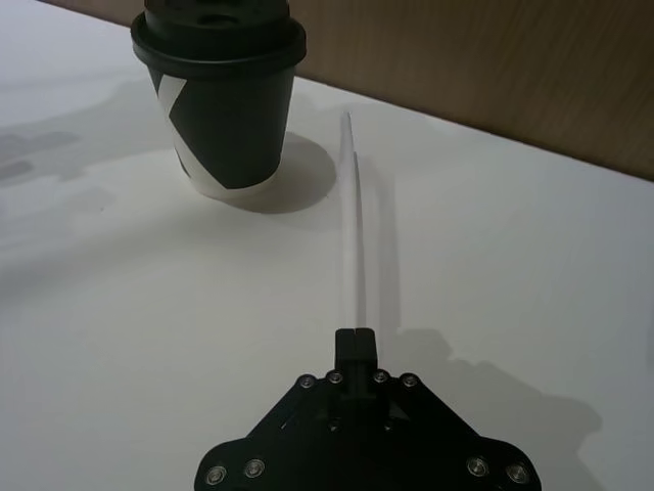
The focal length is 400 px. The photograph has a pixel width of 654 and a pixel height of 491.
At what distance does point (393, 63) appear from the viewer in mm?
352

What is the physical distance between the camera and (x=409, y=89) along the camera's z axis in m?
0.362

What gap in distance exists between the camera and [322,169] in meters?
0.297

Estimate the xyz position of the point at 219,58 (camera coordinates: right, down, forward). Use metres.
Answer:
(-0.050, -0.086, 0.183)

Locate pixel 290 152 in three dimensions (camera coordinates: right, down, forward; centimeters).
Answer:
(-2.9, -7.1, 30.6)

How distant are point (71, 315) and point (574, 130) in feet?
1.264

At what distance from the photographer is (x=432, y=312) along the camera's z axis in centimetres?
22.7

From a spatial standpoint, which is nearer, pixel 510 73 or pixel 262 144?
pixel 262 144

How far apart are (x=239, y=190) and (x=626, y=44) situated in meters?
0.291

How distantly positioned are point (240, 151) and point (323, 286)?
0.090 metres

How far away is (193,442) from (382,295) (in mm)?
121

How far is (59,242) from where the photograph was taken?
0.226m

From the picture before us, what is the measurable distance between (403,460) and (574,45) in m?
0.324

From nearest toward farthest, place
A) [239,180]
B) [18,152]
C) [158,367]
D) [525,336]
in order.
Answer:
1. [158,367]
2. [525,336]
3. [239,180]
4. [18,152]

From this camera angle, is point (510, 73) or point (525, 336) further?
point (510, 73)

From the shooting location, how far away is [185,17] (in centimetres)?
18.7

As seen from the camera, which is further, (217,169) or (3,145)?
(3,145)

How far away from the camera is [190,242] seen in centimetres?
23.8

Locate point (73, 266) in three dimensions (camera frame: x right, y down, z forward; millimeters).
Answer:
(-140, 11, 217)

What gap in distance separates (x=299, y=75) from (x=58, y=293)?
290 millimetres

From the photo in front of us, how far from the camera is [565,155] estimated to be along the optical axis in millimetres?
352

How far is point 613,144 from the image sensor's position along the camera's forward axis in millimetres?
331

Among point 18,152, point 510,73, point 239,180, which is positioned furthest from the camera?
point 510,73
